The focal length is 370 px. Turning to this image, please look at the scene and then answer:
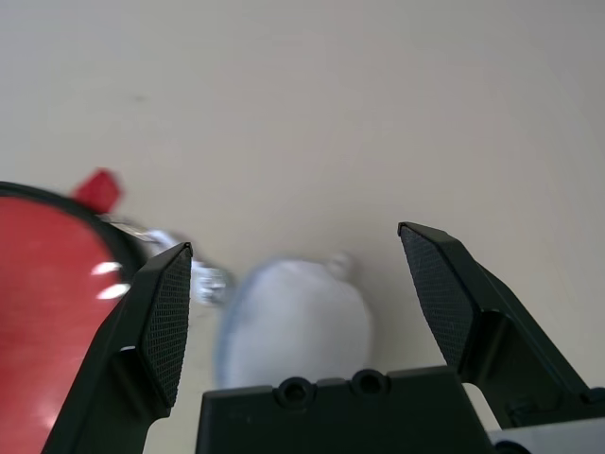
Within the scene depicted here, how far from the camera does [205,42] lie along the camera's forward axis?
28.8cm

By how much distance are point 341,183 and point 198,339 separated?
0.474ft

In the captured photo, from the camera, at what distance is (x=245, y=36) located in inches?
11.55

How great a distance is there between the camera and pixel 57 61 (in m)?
0.26

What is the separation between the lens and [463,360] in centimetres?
8.9

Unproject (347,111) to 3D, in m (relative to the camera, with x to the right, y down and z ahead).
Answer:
(0.039, -0.091, 0.293)

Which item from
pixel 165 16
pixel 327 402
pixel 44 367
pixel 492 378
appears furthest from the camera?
pixel 165 16

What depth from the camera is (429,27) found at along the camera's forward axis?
12.56 inches

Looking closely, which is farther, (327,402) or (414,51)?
(414,51)

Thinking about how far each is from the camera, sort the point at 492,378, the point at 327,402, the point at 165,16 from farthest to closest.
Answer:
the point at 165,16, the point at 492,378, the point at 327,402

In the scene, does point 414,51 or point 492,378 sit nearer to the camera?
point 492,378

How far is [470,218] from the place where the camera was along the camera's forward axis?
0.28m

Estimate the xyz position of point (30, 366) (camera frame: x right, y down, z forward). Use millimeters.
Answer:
(-149, 78, 207)

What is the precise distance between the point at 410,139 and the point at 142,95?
0.675 feet

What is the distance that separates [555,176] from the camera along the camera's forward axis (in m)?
0.31

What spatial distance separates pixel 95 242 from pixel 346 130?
19.1 centimetres

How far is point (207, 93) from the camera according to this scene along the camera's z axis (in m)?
0.28

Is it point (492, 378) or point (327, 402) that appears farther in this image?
point (492, 378)

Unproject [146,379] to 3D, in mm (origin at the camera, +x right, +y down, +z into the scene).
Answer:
(-34, 34, 83)

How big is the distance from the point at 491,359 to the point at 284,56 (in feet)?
0.90

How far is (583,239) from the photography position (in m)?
0.29

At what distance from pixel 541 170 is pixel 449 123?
3.38 inches

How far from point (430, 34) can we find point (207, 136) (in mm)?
212
